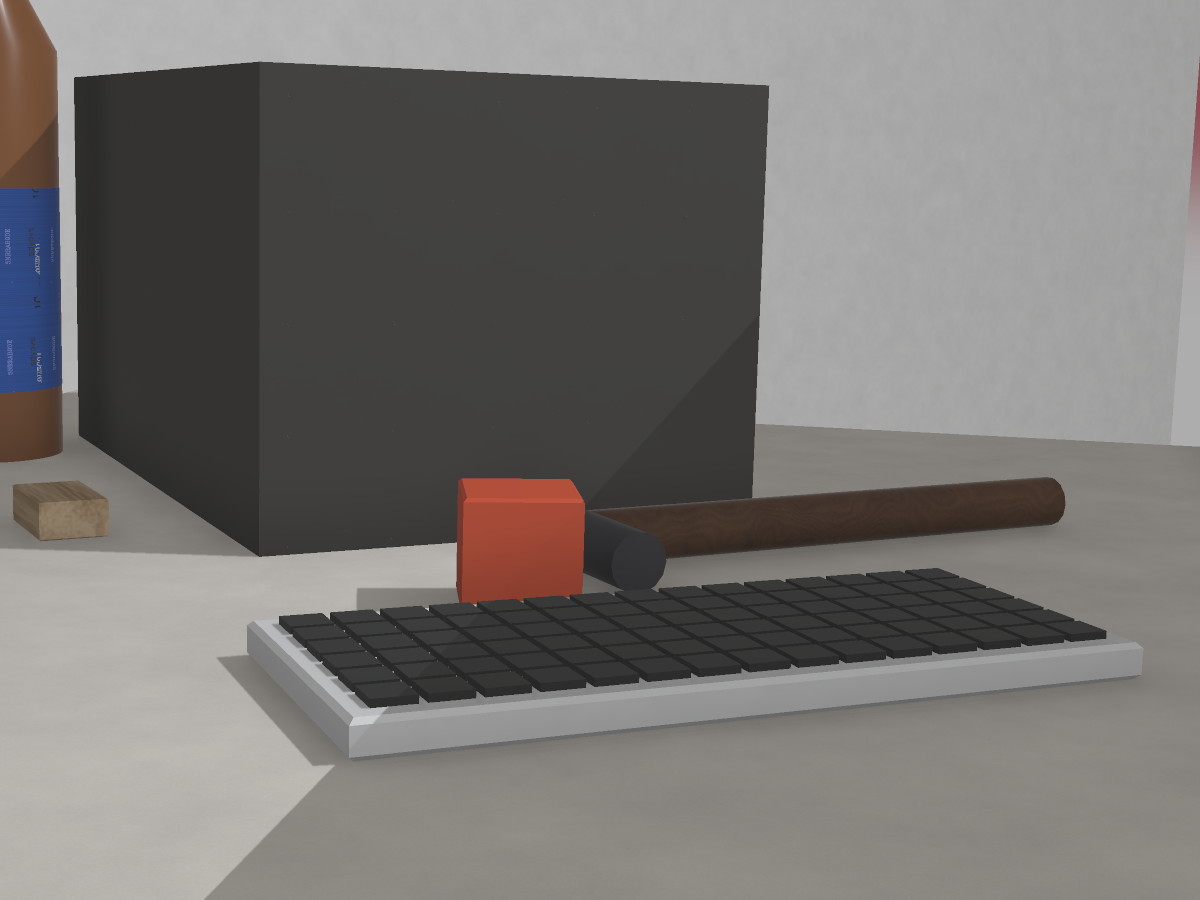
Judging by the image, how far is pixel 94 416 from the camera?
1165mm

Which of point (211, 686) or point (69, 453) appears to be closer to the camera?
point (211, 686)

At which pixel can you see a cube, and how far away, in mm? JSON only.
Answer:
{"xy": [519, 539], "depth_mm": 770}

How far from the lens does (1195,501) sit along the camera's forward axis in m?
1.09

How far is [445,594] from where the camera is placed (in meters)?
0.81

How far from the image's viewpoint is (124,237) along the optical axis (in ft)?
3.53

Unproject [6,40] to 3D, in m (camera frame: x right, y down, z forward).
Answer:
(-0.329, -0.227, 1.070)

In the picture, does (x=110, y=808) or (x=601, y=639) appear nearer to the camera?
(x=110, y=808)

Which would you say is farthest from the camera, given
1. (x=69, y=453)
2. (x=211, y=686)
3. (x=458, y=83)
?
(x=69, y=453)

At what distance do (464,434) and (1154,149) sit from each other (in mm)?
5266

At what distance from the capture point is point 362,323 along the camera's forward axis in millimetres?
879

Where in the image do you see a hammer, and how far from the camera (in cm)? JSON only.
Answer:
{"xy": [804, 523], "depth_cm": 91.2}

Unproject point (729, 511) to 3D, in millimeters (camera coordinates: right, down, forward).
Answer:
(60, 29, 896)

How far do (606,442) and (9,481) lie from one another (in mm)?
337

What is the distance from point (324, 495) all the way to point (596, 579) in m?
0.13

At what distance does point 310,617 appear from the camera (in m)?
0.70

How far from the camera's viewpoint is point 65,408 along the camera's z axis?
4.338 ft

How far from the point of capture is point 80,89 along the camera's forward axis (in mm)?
1159

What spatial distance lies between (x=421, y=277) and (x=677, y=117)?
6.01 inches
